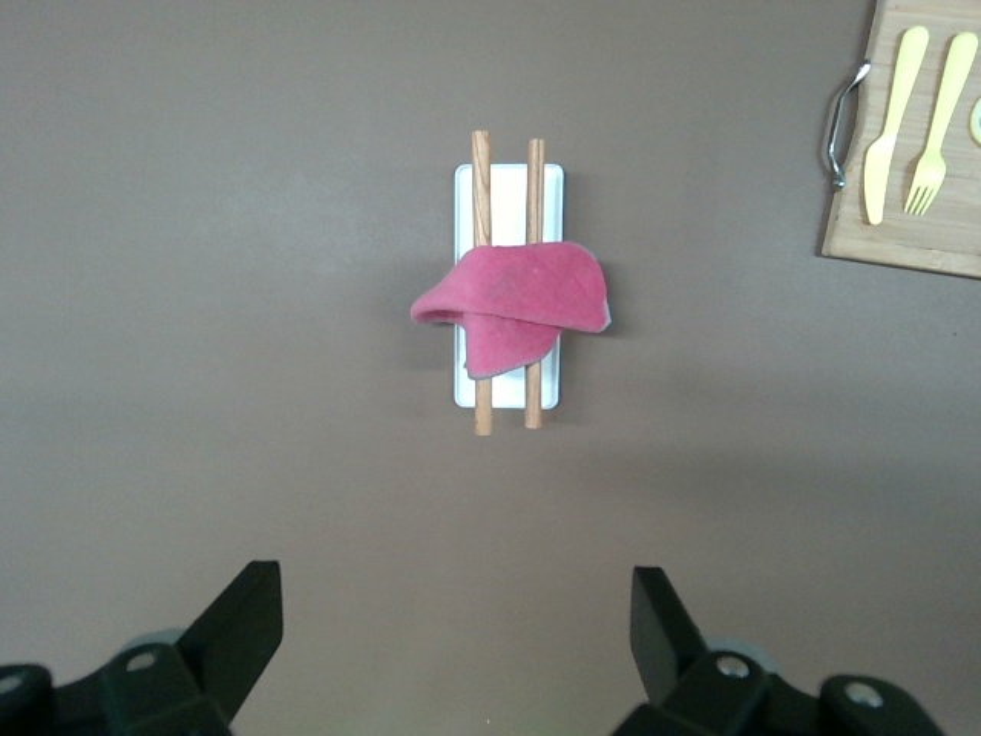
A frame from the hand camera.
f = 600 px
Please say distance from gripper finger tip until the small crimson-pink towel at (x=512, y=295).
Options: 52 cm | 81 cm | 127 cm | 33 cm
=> 33 cm
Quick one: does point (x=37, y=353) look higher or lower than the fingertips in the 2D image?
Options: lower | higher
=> higher
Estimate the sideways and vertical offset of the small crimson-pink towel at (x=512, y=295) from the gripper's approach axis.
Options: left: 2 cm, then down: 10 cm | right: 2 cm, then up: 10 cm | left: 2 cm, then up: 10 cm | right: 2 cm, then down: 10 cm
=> right: 2 cm, then up: 10 cm
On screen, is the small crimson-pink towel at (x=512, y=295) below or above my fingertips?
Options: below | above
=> above
